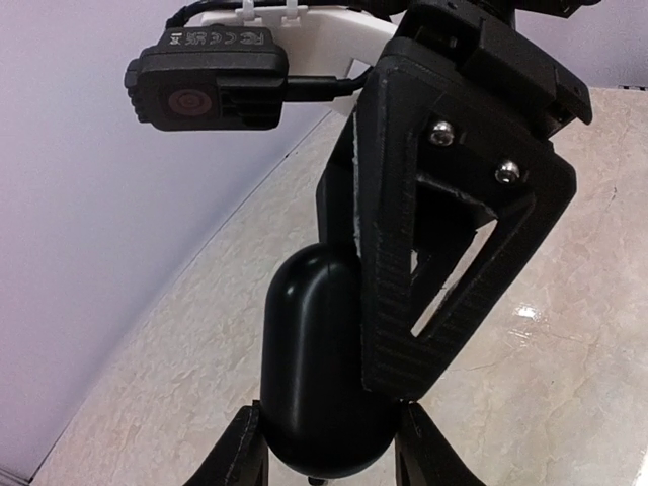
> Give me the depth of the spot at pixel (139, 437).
15.2 in
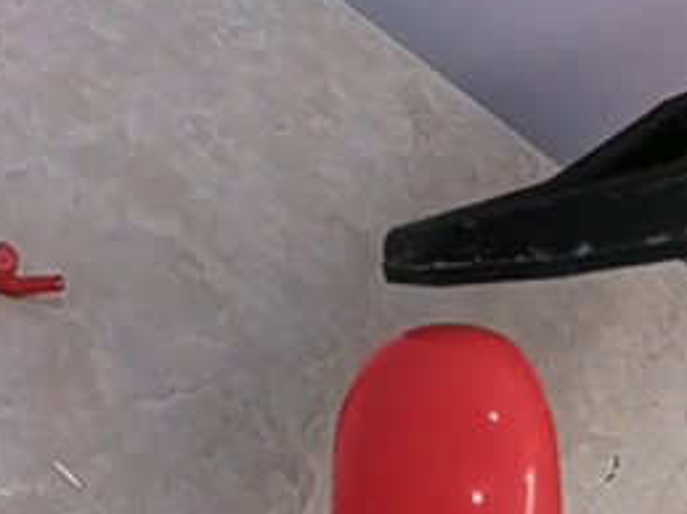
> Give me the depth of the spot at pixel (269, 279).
16.2 in
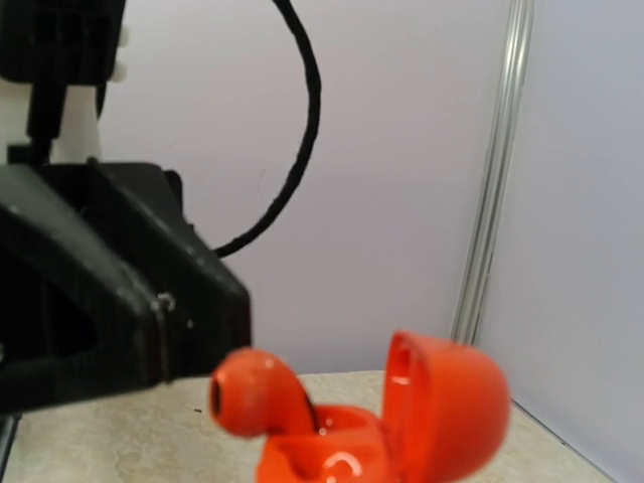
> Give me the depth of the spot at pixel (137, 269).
5.0 in
